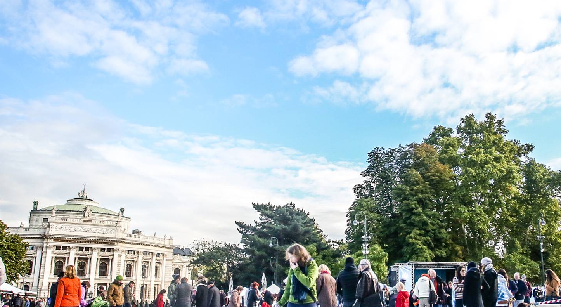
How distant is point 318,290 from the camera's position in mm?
8821

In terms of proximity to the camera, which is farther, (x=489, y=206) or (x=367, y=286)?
(x=489, y=206)

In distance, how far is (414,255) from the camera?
34567 millimetres

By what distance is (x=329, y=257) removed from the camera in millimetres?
45702

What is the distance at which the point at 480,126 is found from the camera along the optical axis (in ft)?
122

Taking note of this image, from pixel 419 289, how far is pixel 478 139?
87.3ft

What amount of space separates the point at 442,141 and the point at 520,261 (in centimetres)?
1100

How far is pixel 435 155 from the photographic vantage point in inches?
1574

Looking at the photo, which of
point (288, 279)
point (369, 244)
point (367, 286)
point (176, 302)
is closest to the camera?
point (288, 279)

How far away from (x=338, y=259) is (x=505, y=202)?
16721 millimetres

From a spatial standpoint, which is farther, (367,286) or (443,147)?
(443,147)

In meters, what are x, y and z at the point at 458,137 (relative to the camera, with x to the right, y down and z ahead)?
(14.16, -1.30, 37.68)

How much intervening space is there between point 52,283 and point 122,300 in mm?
3691

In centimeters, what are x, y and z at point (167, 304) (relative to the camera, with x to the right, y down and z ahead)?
(-1576, 2158, 7237)

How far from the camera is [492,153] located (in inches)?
1348

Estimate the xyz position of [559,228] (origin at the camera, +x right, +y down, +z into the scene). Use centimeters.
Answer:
(2229, 590, 3612)

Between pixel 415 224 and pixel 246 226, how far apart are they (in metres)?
24.9

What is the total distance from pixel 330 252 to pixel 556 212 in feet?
68.1

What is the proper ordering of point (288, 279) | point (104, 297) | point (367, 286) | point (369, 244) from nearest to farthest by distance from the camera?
point (288, 279), point (367, 286), point (104, 297), point (369, 244)

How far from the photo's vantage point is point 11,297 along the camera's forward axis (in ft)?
160

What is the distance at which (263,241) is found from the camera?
5133 centimetres

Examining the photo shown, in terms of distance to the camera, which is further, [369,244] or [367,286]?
[369,244]

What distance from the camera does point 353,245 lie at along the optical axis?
3909 centimetres
